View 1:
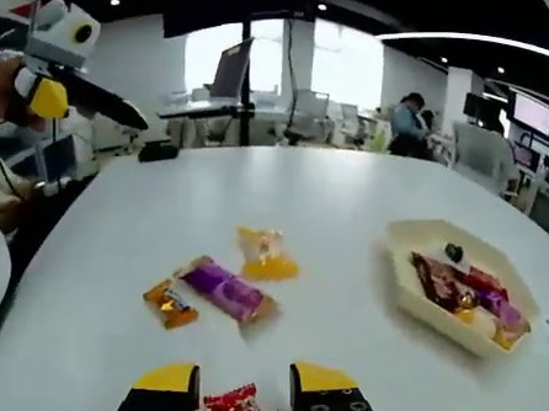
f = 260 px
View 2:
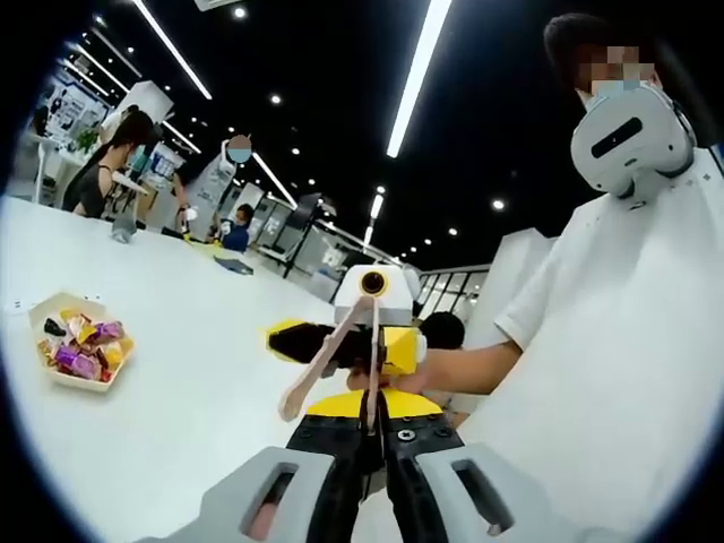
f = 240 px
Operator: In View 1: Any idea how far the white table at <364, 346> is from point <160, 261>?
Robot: It's about 0.20 metres.
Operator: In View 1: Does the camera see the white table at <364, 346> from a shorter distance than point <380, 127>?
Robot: yep
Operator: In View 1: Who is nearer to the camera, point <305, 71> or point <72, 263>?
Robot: Point <72, 263>, I think.
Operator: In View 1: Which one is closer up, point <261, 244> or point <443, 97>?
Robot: The closer one is point <261, 244>.
